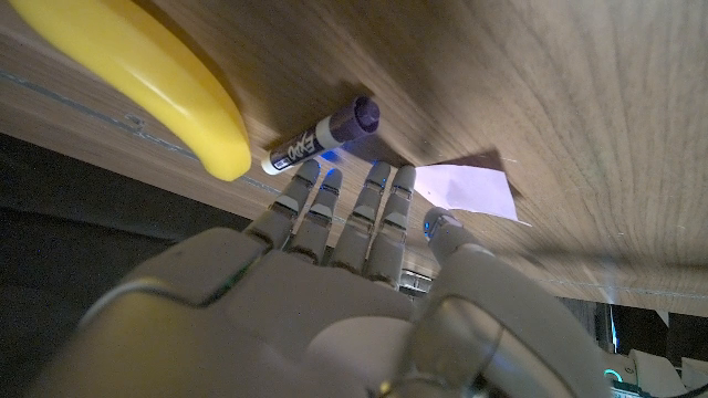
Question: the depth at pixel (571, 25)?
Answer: 8.0 cm.

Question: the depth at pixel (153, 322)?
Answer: 5.0 cm.

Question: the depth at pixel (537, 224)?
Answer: 23.6 cm.

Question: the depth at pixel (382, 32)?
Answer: 9.6 cm.

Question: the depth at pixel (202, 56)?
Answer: 12.9 cm.

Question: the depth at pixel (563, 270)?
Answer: 35.9 cm.

